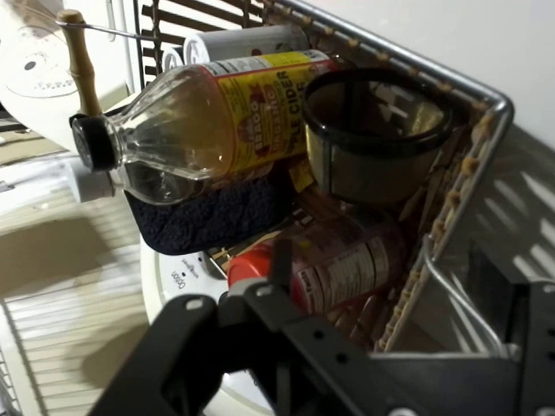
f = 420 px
The camera sees the spot at pixel (18, 269) at a depth of 87 cm.
In the depth comparison of the spot at pixel (7, 131) and the spot at pixel (455, 151), the closer one is the spot at pixel (455, 151).
The z-distance from the camera to the spot at pixel (322, 282) is 29 cm.
Seen from the camera, the spot at pixel (114, 130) lies at a depth of 24 cm.
For the spot at pixel (336, 166) versus the spot at pixel (26, 39), the deeper object is the spot at pixel (26, 39).
Measured in 3D, the distance from the spot at pixel (336, 166) to the spot at pixel (26, 39) is 86 cm.
